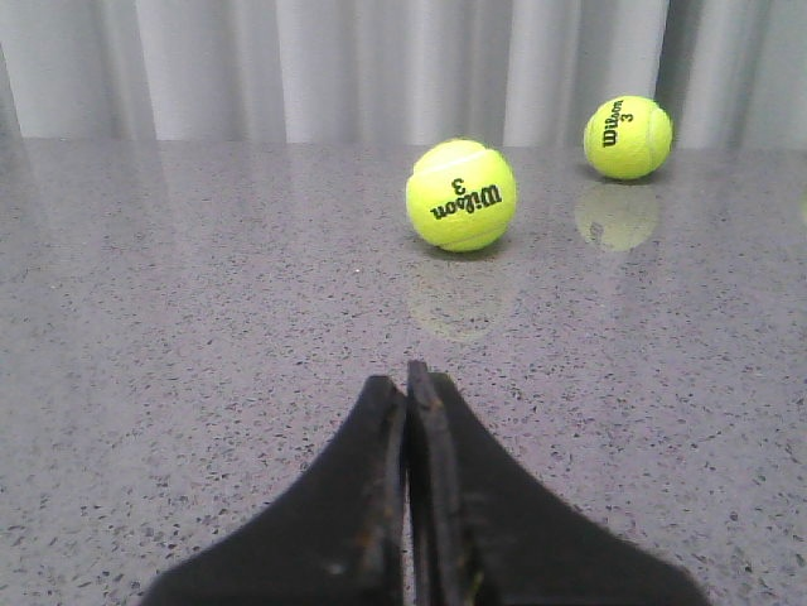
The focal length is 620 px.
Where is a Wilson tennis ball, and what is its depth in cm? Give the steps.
Pixel: (460, 186)
Edges: (461, 139), (461, 251)
Apparent size = 251 - 139 = 112 px
True size: about 6.7 cm
Distance = focal length * true size / apparent size = 620 * 6.7 / 112 = 37.1 cm
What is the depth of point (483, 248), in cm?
39.2
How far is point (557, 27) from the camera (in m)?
0.60
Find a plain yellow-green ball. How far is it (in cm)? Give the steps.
Pixel: (628, 131)
Edges: (598, 108), (657, 167)
Apparent size = sqrt((657 - 598)^2 + (167 - 108)^2) = 83 px
True size: about 6.7 cm
Distance = focal length * true size / apparent size = 620 * 6.7 / 83 = 50.0 cm
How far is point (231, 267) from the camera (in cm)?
37.2
